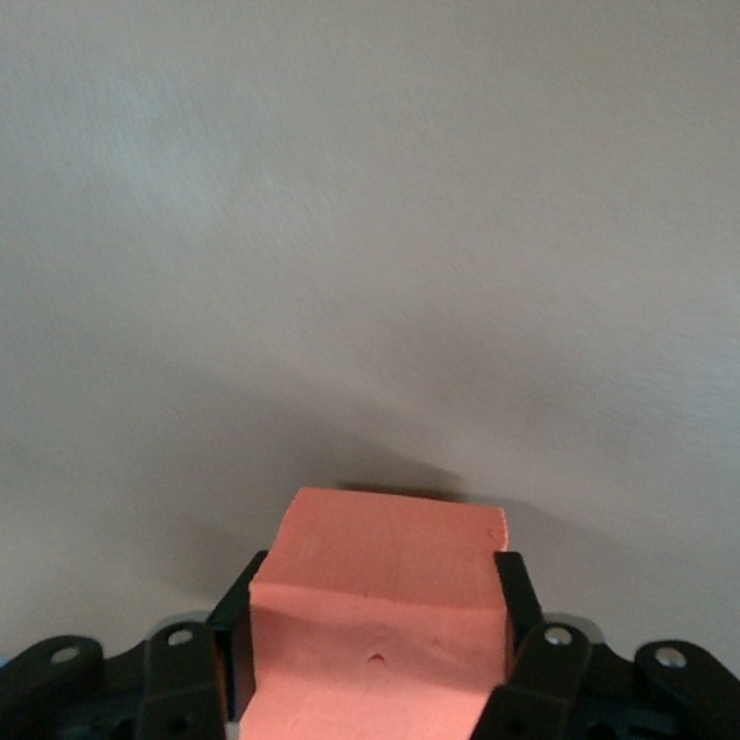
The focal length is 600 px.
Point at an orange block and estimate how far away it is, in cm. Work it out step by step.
Pixel: (380, 615)
Endpoints: (251, 612), (504, 629)
Apparent span = sqrt((504 - 251)^2 + (629 - 612)^2) = 254 px
Physical span: about 5.5 cm
Distance from the camera = focal length * physical span / apparent span = 600 * 5.5 / 254 = 13.0 cm
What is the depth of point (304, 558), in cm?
13.9
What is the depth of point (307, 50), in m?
0.18
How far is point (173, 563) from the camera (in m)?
0.21
